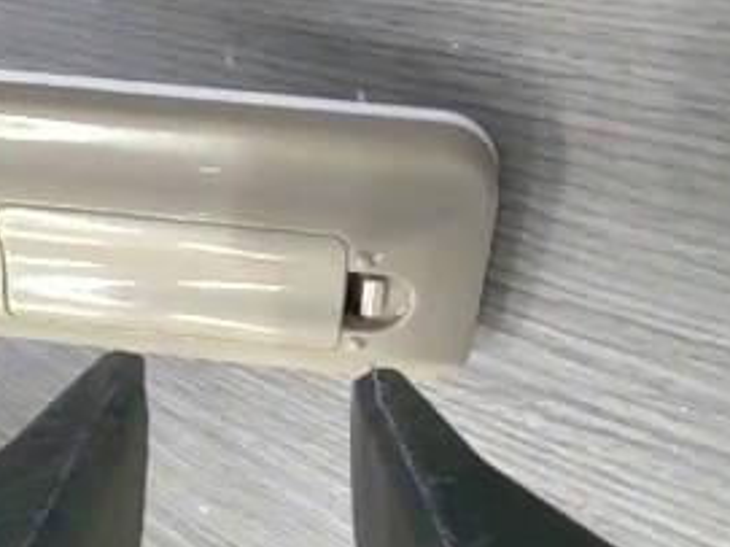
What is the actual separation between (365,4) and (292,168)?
3.9cm

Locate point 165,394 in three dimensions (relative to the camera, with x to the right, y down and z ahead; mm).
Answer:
(-52, 31, 296)

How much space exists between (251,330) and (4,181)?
46 mm

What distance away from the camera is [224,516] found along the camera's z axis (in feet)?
0.981

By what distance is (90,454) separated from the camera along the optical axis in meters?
0.105

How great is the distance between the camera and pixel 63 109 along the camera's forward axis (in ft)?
0.572

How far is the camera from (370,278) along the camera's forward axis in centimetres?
18.3

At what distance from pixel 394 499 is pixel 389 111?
92 mm

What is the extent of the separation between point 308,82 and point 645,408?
0.270 ft

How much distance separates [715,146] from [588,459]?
0.210 ft

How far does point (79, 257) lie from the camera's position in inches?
7.18

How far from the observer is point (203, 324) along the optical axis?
18.7 cm

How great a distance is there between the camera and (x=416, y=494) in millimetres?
98

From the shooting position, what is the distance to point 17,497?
0.310ft

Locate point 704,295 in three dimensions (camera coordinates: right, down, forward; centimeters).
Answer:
(4.9, 0.3, 17.4)

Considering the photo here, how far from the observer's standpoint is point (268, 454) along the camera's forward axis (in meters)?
0.273

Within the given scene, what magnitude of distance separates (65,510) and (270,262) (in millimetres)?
92

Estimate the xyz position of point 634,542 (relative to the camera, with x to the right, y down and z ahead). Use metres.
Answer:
(0.045, 0.046, 0.203)
